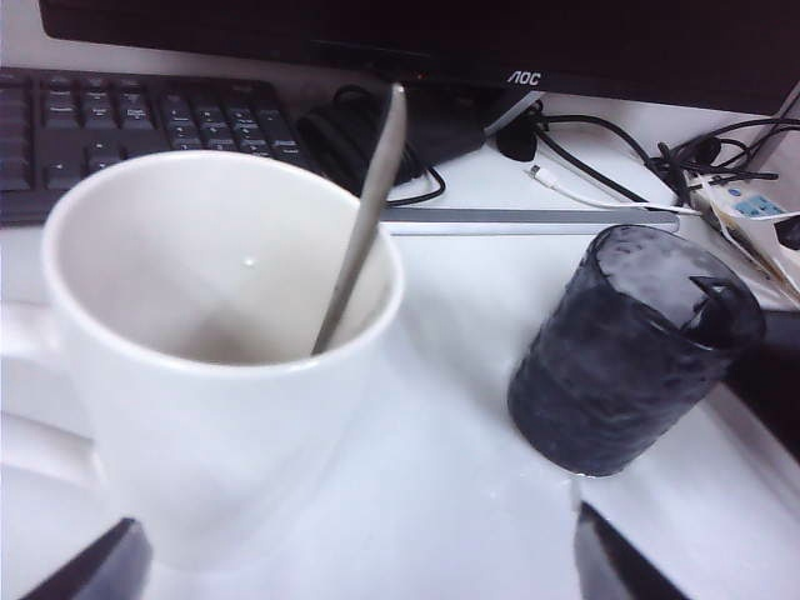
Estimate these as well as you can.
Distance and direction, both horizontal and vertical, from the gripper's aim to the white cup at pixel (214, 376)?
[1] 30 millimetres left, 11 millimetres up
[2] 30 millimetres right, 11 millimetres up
1
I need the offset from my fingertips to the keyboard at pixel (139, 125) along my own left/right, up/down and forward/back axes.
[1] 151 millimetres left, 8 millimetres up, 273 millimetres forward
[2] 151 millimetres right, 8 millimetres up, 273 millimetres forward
1
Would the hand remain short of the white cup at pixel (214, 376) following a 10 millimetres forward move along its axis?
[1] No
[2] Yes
2
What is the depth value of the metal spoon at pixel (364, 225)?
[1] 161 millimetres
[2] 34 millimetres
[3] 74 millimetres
1
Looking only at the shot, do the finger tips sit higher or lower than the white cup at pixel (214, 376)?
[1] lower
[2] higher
1
